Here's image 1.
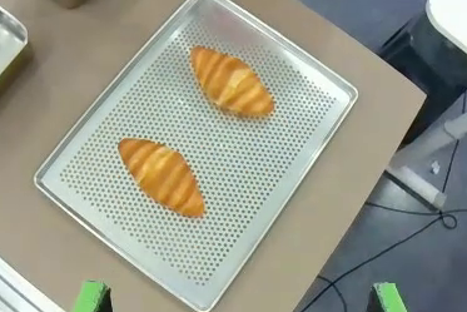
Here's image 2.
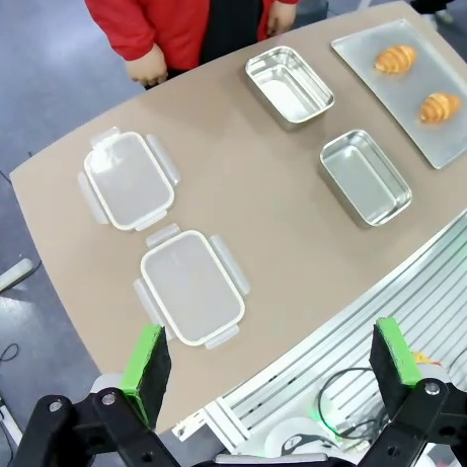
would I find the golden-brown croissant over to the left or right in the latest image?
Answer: Right
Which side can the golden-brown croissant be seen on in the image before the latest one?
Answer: Left
